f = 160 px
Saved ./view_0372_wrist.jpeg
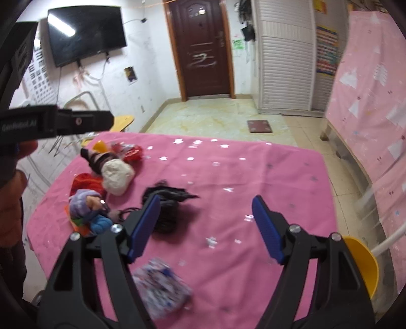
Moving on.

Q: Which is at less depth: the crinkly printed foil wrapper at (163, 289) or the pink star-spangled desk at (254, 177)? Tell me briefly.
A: It's the crinkly printed foil wrapper.
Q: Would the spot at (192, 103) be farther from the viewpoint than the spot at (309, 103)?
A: Yes.
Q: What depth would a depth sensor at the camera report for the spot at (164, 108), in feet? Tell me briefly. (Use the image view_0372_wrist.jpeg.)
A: Roughly 7.9ft.
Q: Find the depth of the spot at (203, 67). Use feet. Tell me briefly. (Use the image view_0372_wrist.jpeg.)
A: Maybe 7.0ft.
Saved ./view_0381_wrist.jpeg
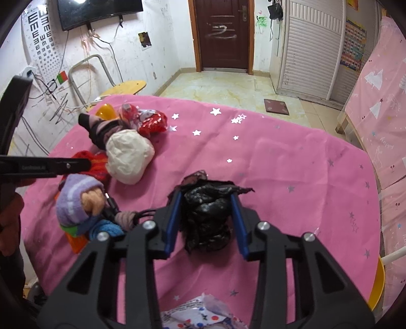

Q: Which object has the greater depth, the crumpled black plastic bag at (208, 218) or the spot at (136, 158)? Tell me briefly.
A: I think the spot at (136, 158).
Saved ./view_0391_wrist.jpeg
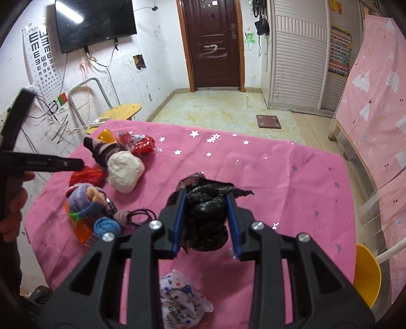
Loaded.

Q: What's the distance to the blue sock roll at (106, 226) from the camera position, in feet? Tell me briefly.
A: About 0.4ft from the camera.
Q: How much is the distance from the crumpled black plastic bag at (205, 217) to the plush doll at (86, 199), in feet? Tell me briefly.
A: It comes to 0.4ft.
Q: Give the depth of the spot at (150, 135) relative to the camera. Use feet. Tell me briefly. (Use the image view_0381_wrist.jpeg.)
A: The depth is 0.7ft.
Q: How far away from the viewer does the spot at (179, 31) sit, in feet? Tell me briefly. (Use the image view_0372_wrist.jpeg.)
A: About 5.7ft.
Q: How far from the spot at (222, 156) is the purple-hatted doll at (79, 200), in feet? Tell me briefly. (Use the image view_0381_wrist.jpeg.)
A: roughly 0.5ft
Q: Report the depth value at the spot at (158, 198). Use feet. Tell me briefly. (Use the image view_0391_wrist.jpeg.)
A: About 0.6ft from the camera.
